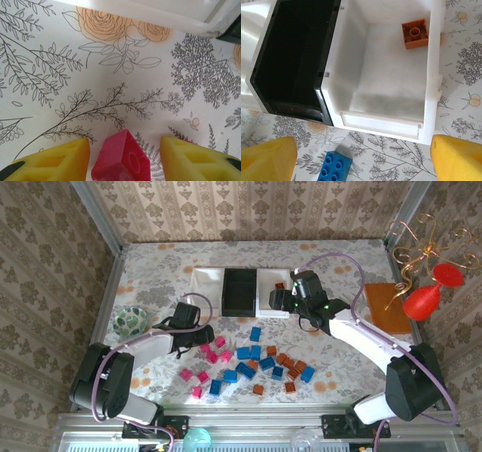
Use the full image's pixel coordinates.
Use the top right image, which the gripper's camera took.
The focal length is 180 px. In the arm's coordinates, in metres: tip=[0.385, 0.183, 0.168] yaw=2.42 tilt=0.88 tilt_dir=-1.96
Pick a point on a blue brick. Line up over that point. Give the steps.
Blue brick: pixel (333, 171)
Spot straight below the gripper: (407, 145)
Error right in the image: about -0.093 m
Error up in the image: about -0.030 m
Image right, in the arm's axes = (cos(yaw), sin(yaw)) = (cos(2.42), sin(2.42)) = (-0.751, 0.661)
Image up, in the arm's axes = (-sin(yaw), cos(yaw)) = (-0.661, -0.751)
Move = error right * image right + error up * image up = -0.093 * (-0.751, 0.661) + (-0.030) * (-0.661, -0.751) = (0.090, -0.039) m
New position = tip + move = (0.385, 0.183) + (0.090, -0.039) = (0.475, 0.144) m
Distance to move = sqrt(0.090^2 + (-0.039)^2) = 0.098 m
Lined up to begin with (within 0.02 m)? 0.098 >= 0.02, so no
